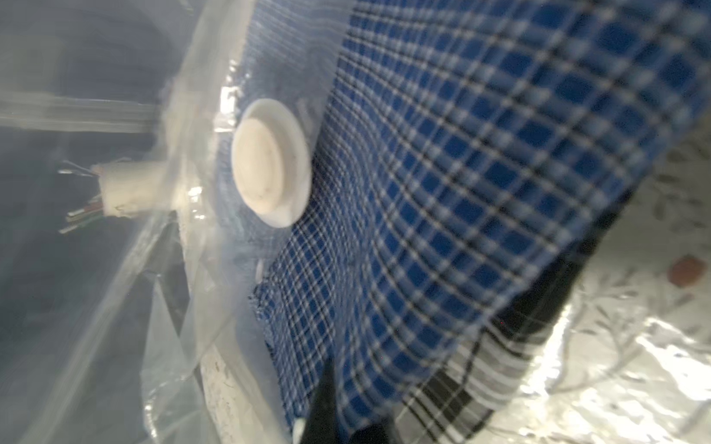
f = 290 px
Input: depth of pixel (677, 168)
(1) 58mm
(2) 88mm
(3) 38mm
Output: 2
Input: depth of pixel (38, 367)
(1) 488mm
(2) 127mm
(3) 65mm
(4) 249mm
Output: 1
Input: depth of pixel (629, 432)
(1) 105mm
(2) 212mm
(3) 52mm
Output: 1
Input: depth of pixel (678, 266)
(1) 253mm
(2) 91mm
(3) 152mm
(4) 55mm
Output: 2
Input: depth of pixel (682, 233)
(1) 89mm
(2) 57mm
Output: 1
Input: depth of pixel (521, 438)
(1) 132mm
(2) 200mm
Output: 1
